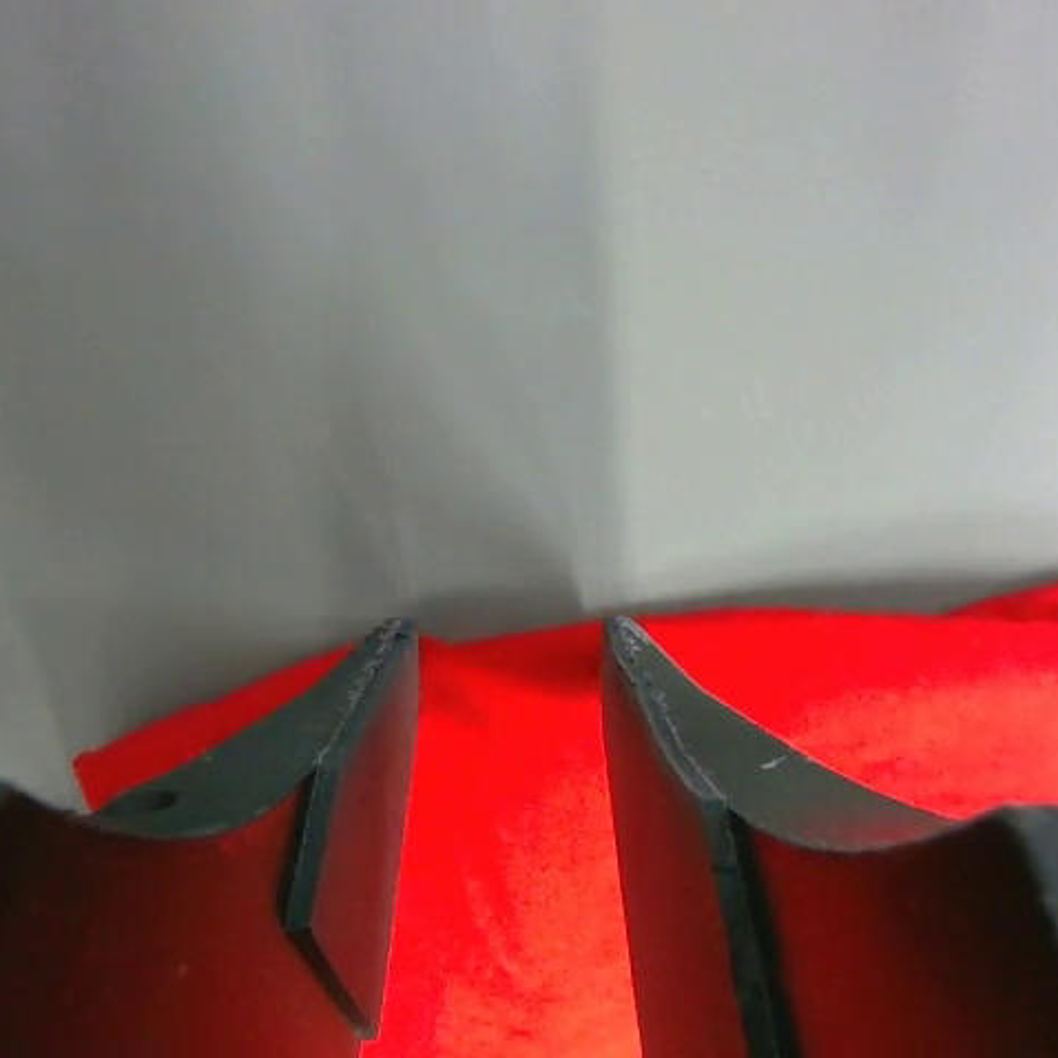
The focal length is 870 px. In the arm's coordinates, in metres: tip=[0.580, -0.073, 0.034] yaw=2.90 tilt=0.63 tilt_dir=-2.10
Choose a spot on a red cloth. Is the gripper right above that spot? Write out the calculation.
Red cloth: at (1052, 693)
Spot straight below the gripper: (499, 626)
Offset right in the picture ≈ 0.108 m
Offset up in the picture ≈ -0.020 m
Picture right, in the arm's axes = (cos(yaw), sin(yaw)) = (cos(2.90), sin(2.90)) = (-0.971, 0.239)
Picture up, in the arm's axes = (-sin(yaw), cos(yaw)) = (-0.239, -0.971)
Move = offset right · picture right + offset up · picture up = 0.108 · (-0.971, 0.239) + (-0.020) · (-0.239, -0.971) = (-0.100, 0.045) m
Goal = tip + move = (0.580, -0.073) + (-0.100, 0.045) = (0.480, -0.028) m
Length of the move = √((-0.100)² + 0.045²) = 0.110 m
Lined up (within 0.02 m)? 0.110 ≥ 0.02, so no
